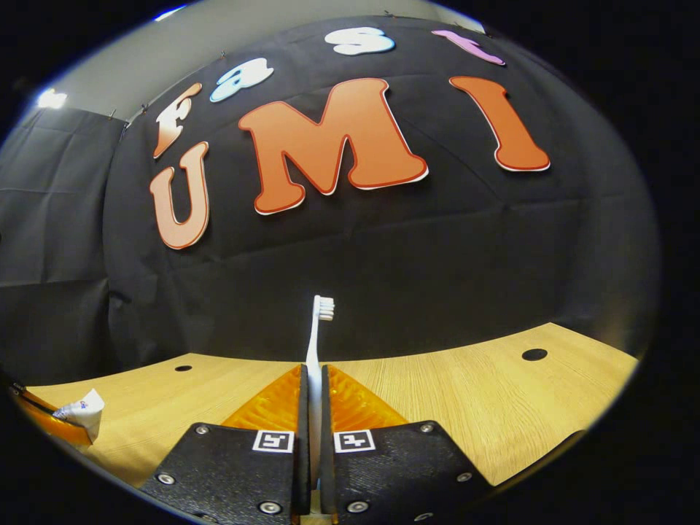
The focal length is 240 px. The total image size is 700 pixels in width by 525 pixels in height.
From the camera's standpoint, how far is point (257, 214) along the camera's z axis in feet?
1.566

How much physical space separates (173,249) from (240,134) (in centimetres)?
43.3

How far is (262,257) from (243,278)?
0.270 ft

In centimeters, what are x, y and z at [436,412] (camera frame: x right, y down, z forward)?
(12.6, 21.9, 23.3)

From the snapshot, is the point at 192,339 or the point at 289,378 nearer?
the point at 289,378

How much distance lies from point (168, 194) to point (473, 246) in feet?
2.675

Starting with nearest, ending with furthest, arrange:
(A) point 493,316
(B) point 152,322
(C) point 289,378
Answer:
1. (C) point 289,378
2. (A) point 493,316
3. (B) point 152,322

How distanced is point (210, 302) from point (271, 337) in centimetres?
21.0

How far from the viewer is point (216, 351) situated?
0.577 m

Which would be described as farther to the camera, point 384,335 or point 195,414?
point 384,335

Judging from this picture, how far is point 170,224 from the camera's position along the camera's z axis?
0.543 metres

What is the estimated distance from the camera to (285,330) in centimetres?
51.3

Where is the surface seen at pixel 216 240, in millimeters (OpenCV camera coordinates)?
(-330, -64, 515)

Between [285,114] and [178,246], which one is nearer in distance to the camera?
[285,114]

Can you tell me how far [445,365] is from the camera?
1.223 feet

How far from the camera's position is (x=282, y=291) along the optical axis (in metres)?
0.498

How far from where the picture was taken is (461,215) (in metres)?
0.388

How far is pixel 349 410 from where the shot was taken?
9.0cm

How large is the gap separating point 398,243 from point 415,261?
0.158 ft

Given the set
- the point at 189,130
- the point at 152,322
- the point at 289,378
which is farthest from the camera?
the point at 152,322

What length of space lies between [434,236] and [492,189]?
0.163 meters

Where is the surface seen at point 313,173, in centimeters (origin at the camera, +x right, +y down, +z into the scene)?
(-6.7, -20.0, 43.1)

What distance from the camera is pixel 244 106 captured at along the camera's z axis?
432mm
